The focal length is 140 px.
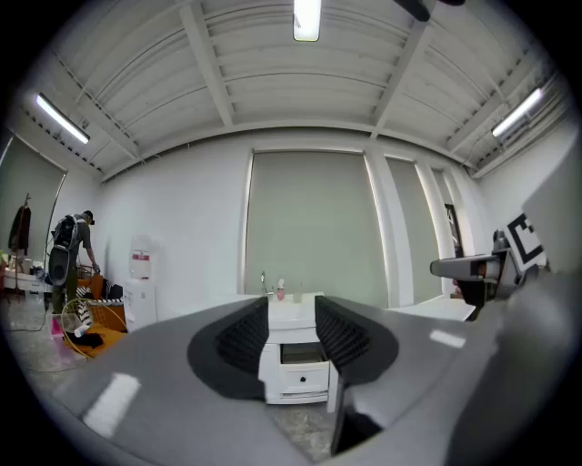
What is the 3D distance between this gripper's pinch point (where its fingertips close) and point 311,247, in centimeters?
126.5

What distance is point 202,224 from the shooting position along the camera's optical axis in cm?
124.4

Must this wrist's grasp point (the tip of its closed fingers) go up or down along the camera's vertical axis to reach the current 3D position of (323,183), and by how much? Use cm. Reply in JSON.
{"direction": "up", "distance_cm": 60.3}

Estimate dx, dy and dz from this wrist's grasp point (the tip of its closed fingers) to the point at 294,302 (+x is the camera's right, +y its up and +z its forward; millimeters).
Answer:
(-4, -530, 910)

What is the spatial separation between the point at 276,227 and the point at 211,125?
63.24 inches

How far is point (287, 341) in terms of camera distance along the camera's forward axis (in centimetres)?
61.3

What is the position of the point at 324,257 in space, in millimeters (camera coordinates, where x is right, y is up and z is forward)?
(306, -271, 1336)

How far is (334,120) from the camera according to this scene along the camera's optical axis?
134.7 centimetres

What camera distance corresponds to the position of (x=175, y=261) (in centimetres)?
115.0

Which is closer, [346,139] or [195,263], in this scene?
[195,263]

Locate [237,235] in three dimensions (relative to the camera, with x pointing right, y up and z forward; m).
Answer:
(-0.520, -0.048, 1.216)

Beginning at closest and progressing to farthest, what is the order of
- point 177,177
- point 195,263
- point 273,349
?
1. point 273,349
2. point 195,263
3. point 177,177

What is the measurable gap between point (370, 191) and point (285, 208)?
1067 millimetres

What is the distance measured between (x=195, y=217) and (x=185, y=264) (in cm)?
49.1

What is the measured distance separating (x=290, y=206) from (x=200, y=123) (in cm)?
169.5

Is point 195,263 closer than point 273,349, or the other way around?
point 273,349

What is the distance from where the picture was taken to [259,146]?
5.213 feet

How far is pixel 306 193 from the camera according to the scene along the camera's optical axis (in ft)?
4.916

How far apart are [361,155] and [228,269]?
84.65 inches

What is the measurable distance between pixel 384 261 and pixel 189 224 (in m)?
2.150

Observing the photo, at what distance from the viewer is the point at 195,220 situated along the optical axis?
4.112 ft

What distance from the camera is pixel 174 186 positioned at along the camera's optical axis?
4.488ft

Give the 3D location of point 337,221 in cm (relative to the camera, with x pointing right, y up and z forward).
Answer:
(47.5, 9.2, 142.7)

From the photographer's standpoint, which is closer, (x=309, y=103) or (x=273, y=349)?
(x=273, y=349)

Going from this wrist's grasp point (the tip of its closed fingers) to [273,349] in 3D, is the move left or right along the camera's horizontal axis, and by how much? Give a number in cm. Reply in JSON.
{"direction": "left", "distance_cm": 12.0}

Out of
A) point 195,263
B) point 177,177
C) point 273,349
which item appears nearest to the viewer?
point 273,349

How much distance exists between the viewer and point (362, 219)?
4.718 feet
